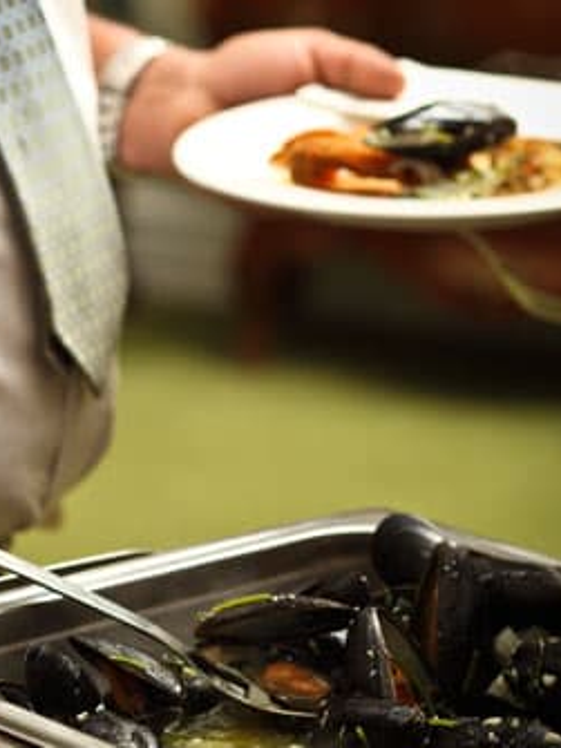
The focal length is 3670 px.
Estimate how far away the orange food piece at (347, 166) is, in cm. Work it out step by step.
Endpoints: (270, 156), (396, 167)
True span ≈ 6.6 cm
Span in the image = √((396 - 270)² + (167 - 156)²) = 126 px
Distance = focal length · true span / span in the image = 3670 · 6.6 / 126 = 192.2 cm
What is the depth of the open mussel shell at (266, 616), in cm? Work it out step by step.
Endpoints: (195, 628), (355, 610)
True span ≈ 7.2 cm
Span in the image = √((355 - 195)² + (628 - 610)²) = 161 px
Distance = focal length · true span / span in the image = 3670 · 7.2 / 161 = 164.1 cm
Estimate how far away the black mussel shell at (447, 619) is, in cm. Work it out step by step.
Endpoints: (454, 546), (442, 695)
True span ≈ 6.7 cm
Span in the image = √((454 - 442)² + (695 - 546)²) = 149 px
Distance = focal length · true span / span in the image = 3670 · 6.7 / 149 = 165.0 cm
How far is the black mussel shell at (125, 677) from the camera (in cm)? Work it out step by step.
Endpoints: (72, 637), (181, 707)
True span ≈ 5.7 cm
Span in the image = √((181 - 72)² + (707 - 637)²) = 130 px
Distance = focal length · true span / span in the image = 3670 · 5.7 / 130 = 160.9 cm
